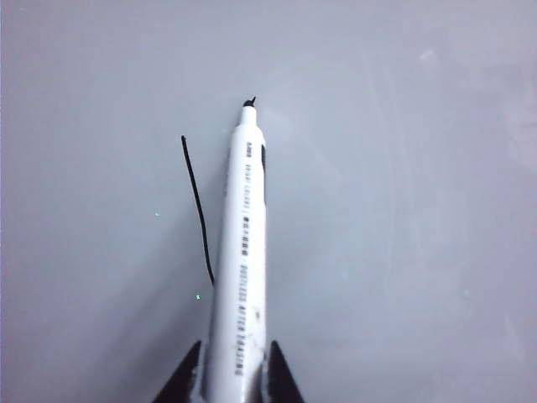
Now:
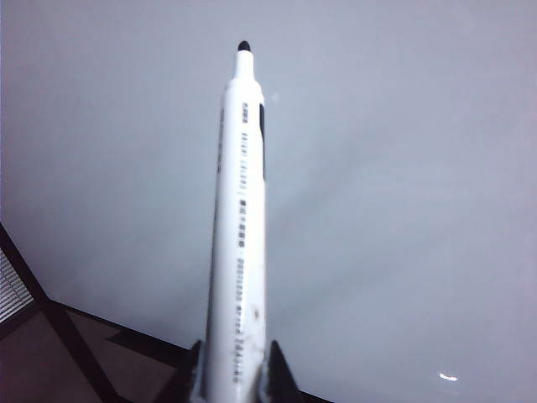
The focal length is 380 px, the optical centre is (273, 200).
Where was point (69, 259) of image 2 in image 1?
out of view
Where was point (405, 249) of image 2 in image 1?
out of view
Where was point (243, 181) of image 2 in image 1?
moved
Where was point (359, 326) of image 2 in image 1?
out of view
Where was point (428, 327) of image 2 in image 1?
out of view
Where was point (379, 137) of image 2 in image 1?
out of view
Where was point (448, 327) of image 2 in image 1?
out of view
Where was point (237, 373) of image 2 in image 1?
moved
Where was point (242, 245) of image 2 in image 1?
moved
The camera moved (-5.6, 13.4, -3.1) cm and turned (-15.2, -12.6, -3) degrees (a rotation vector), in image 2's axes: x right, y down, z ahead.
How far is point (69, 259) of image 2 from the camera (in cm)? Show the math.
In image 1: out of view, so can't triangulate
Depth by eye: about 77.4 cm
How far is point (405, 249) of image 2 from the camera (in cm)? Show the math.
In image 1: out of view, so can't triangulate
Depth by eye: about 34.7 cm
